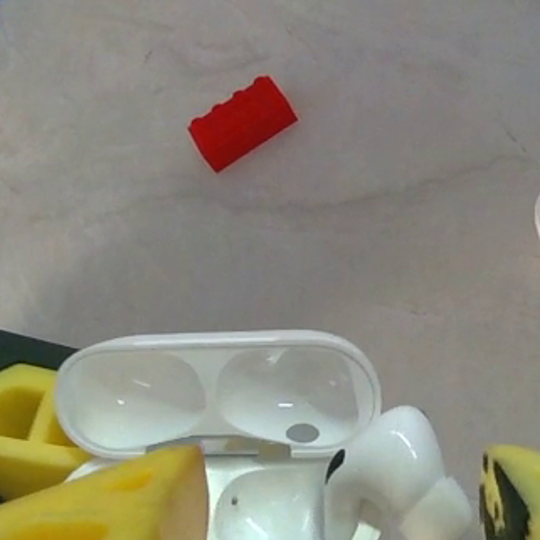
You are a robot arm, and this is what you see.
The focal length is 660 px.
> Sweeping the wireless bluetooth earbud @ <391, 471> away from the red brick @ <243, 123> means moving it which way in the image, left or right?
right
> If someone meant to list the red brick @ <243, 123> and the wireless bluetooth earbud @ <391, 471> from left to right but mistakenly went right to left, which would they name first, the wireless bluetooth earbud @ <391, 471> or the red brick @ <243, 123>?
the wireless bluetooth earbud
